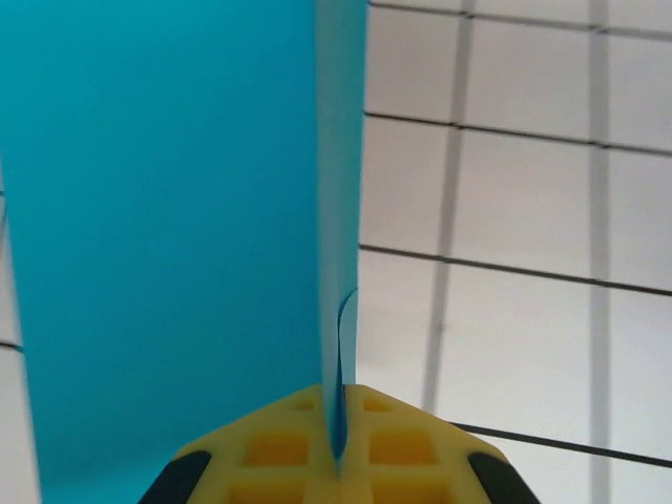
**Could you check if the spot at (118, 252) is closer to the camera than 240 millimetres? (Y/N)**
Y

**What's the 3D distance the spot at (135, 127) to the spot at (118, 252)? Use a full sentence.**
In the real scene, the spot at (135, 127) and the spot at (118, 252) are separated by 37 millimetres, point to point.

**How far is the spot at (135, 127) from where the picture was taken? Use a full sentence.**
The distance from the camera to the spot at (135, 127) comes out to 121 millimetres.

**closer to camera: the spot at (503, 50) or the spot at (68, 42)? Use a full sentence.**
Looking at the spot at (503, 50) and the spot at (68, 42), the camera sits closer to the spot at (68, 42).

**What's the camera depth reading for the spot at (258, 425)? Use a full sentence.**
In this image, the depth of the spot at (258, 425) is roughly 72 millimetres.

